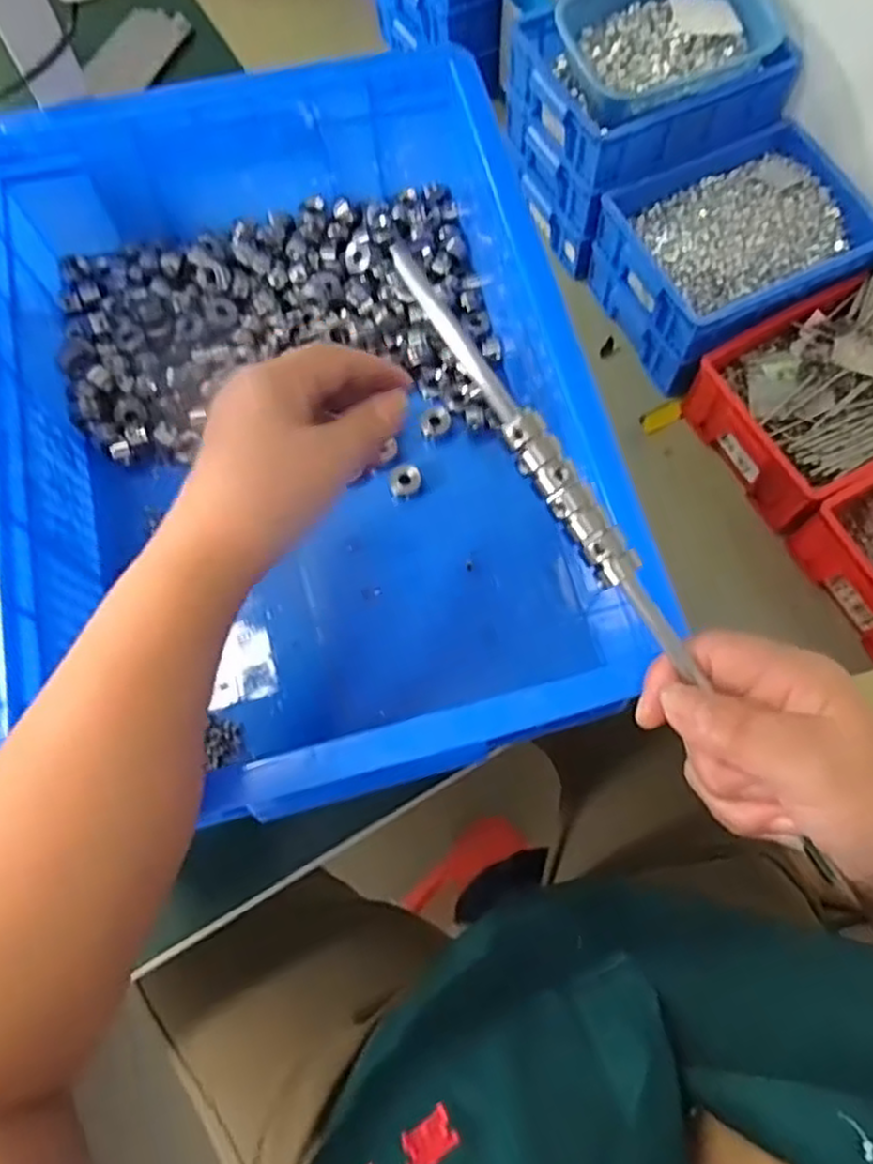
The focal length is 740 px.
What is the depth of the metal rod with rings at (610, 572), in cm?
29.5
